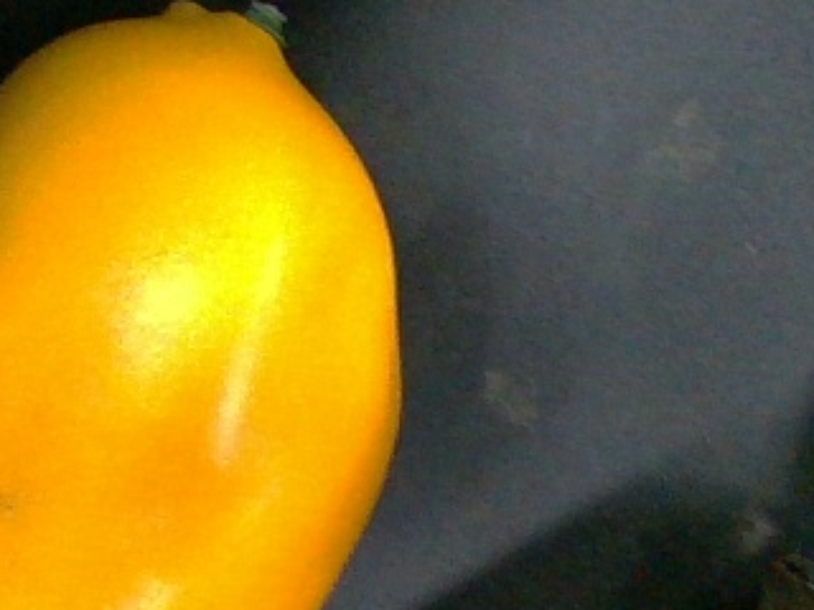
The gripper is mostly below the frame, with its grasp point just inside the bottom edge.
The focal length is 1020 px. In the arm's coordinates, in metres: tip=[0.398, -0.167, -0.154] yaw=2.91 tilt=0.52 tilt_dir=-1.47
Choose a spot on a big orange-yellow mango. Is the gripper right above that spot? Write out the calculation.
Big orange-yellow mango: pixel (120, 400)
Going straight down, the gripper lands at: (345, 573)
Error right in the image ~ -0.021 m
Error up in the image ~ 0.019 m
Image right, in the arm's axes = (cos(yaw), sin(yaw)) = (cos(2.91), sin(2.91)) = (-0.973, 0.230)
Image up, in the arm's axes = (-sin(yaw), cos(yaw)) = (-0.230, -0.973)
Move = error right * image right + error up * image up = -0.021 * (-0.973, 0.230) + 0.019 * (-0.230, -0.973) = (0.016, -0.023) m
Target = tip + move = (0.398, -0.167) + (0.016, -0.023) = (0.414, -0.190) m
Length of the move = sqrt(0.016**2 + (-0.023)**2) = 0.028 m
Lined up (within 0.02 m)? 0.028 >= 0.02, so no
